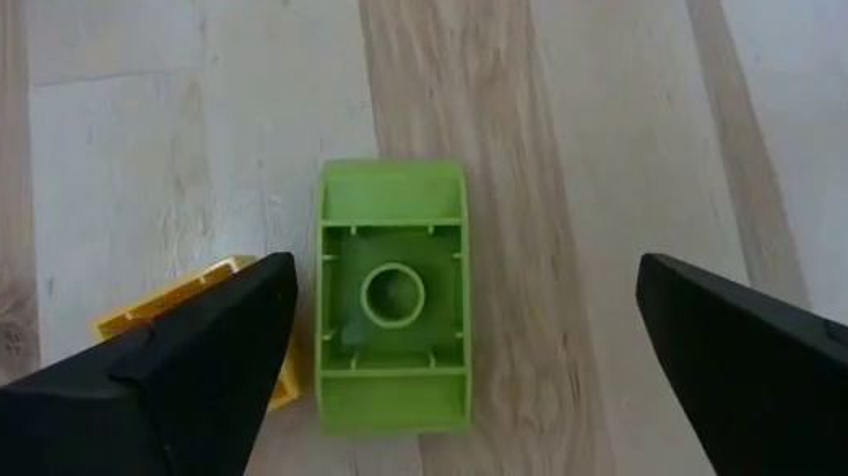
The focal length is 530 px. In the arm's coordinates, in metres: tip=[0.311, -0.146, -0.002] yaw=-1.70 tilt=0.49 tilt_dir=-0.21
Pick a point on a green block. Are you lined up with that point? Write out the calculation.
Green block: at (390, 317)
Where the gripper would land: (474, 279)
Gap right in the image ≈ -0.018 m
Gap up in the image ≈ -0.007 m
Image right, in the arm's axes = (cos(yaw), sin(yaw)) = (cos(-1.70), sin(-1.70)) = (-0.129, -0.992)
Image up, in the arm's axes = (-sin(yaw), cos(yaw)) = (0.992, -0.129)
Move = gap right × image right + gap up × image up = -0.018 × (-0.129, -0.992) + (-0.007) × (0.992, -0.129) = (-0.005, 0.019) m
New position = tip + move = (0.311, -0.146) + (-0.005, 0.019) = (0.306, -0.127) m
Distance to move = √((-0.005)² + 0.019²) = 0.01965 m
Lined up (within 0.02 m)? 0.01965 < 0.02, so yes
